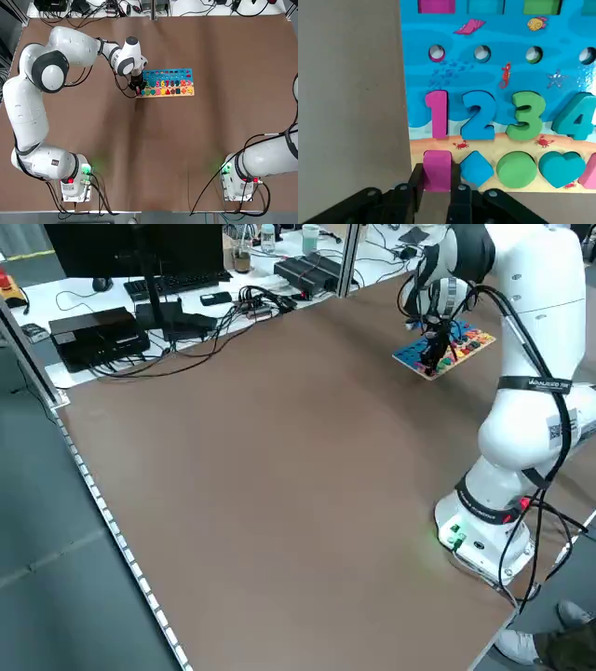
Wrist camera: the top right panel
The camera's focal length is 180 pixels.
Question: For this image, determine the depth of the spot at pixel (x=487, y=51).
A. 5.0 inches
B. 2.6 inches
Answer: A. 5.0 inches

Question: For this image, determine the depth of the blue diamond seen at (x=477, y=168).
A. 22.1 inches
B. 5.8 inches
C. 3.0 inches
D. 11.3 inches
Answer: B. 5.8 inches

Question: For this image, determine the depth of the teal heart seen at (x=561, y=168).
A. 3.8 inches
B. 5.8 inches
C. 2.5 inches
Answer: B. 5.8 inches

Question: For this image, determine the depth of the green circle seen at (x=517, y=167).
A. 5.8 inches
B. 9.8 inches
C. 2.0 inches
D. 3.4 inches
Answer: A. 5.8 inches

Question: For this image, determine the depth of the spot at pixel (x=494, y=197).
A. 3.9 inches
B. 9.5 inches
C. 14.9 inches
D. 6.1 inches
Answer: A. 3.9 inches

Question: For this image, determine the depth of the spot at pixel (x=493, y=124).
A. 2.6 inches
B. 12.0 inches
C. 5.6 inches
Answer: C. 5.6 inches

